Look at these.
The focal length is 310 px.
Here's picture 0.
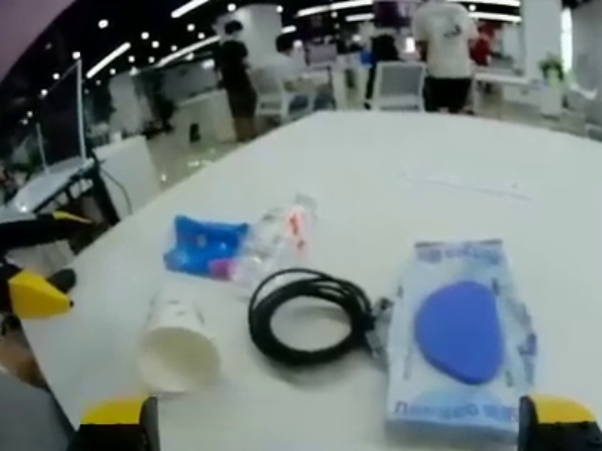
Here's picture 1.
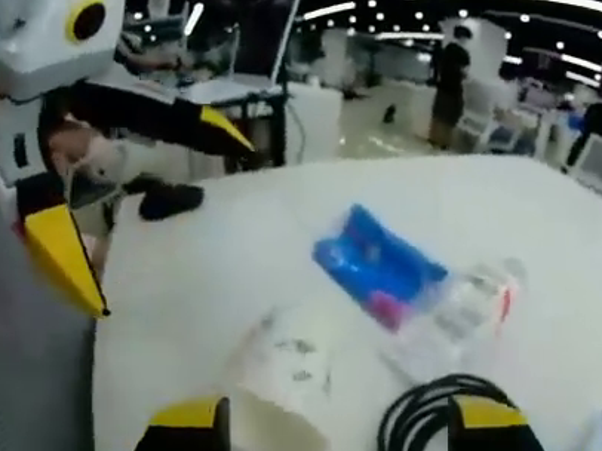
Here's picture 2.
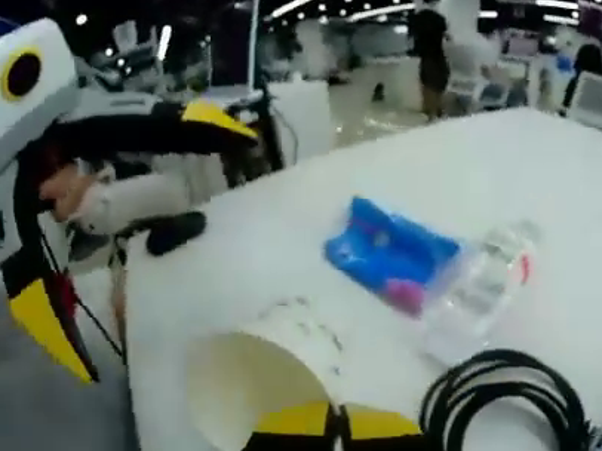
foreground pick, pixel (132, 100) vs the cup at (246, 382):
the cup at (246, 382)
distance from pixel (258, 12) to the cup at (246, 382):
59.3 cm
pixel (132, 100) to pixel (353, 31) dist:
535.5 cm
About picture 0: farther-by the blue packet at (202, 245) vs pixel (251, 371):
16.9 cm
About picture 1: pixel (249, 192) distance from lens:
48.5 cm
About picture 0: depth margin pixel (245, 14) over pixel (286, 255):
417.2 cm
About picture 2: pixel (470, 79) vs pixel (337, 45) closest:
pixel (470, 79)
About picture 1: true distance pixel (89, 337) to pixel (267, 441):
19.3 cm
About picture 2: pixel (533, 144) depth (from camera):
51.5 cm
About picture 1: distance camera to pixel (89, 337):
23.0 cm
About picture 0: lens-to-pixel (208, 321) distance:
30.4 cm
